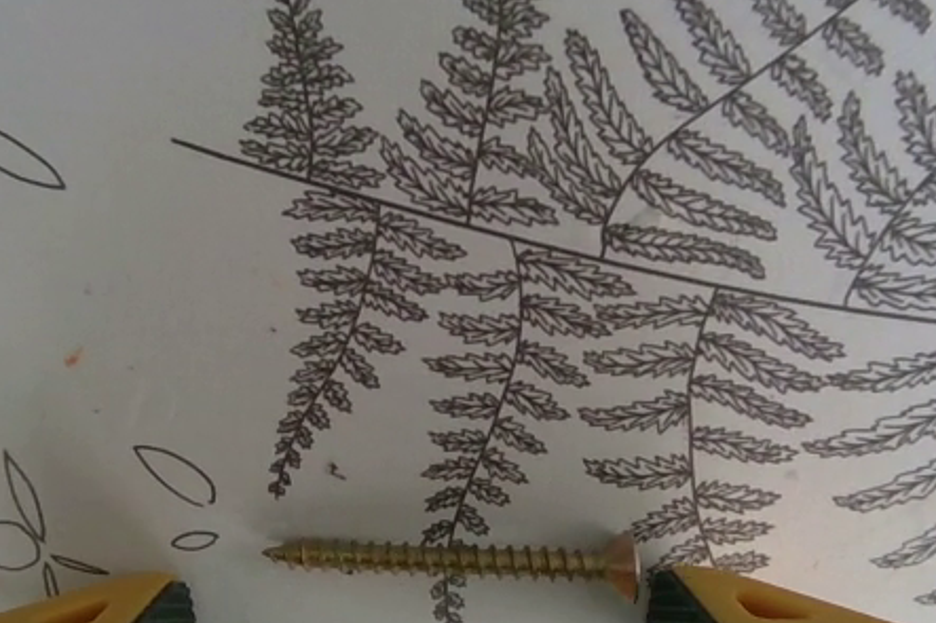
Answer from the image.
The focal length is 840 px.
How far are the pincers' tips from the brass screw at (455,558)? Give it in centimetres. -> 0.8 centimetres.
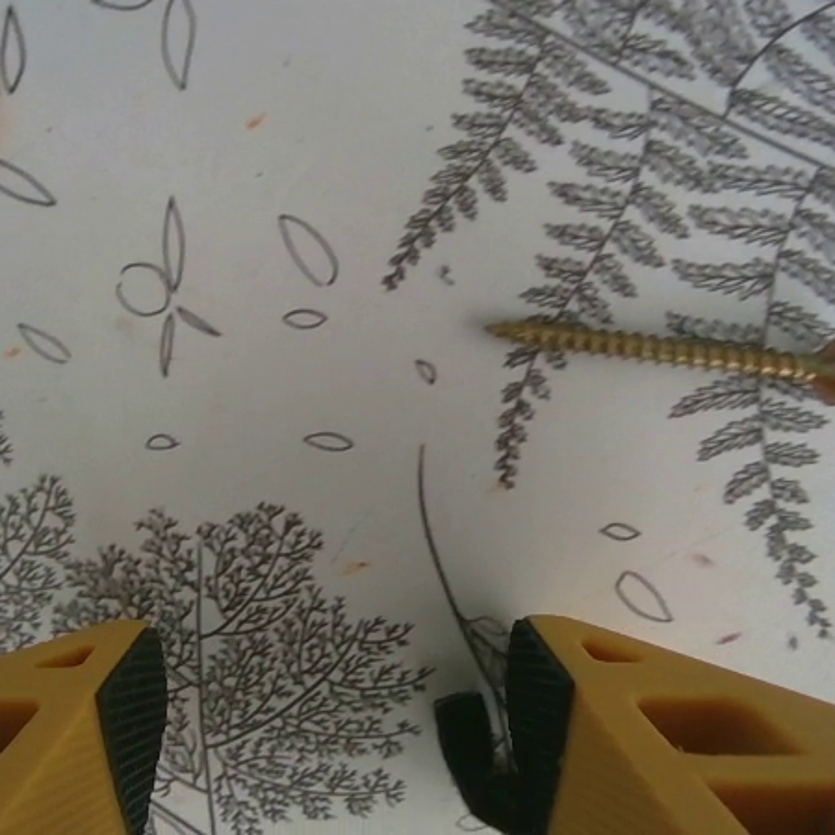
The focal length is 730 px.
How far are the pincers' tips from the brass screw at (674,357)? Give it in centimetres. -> 5.5 centimetres.
